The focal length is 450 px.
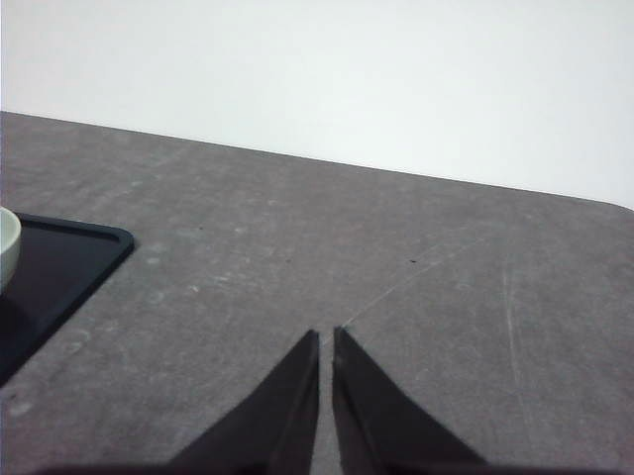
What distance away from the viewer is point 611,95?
64.7 centimetres

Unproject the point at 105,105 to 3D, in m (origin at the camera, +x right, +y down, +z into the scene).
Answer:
(-0.350, -0.209, 0.717)

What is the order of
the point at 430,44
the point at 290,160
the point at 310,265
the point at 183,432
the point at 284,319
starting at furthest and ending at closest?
1. the point at 290,160
2. the point at 430,44
3. the point at 310,265
4. the point at 284,319
5. the point at 183,432

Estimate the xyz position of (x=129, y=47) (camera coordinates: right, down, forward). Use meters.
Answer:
(-0.293, -0.283, 0.673)

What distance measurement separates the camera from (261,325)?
34.7 centimetres

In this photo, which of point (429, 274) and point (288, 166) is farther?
point (288, 166)

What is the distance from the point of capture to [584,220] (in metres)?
0.641

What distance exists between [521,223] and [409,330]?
31.9 centimetres

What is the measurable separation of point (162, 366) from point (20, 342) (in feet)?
0.304

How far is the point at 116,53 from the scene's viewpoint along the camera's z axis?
679 mm

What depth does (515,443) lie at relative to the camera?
0.279m

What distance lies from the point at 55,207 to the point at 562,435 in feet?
1.629

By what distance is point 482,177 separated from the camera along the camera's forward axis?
0.719 meters

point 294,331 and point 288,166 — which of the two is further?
point 288,166

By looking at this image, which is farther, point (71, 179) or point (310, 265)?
point (71, 179)

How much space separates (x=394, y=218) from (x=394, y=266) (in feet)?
0.396

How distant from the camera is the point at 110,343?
1.014 feet

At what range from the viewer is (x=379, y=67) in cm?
65.6

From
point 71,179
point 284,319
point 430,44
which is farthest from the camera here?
point 430,44

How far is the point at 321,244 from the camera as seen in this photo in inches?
18.66

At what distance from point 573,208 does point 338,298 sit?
476 mm

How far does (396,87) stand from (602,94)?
0.294 metres

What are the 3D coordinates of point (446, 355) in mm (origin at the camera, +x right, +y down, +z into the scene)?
(92, 92, 344)
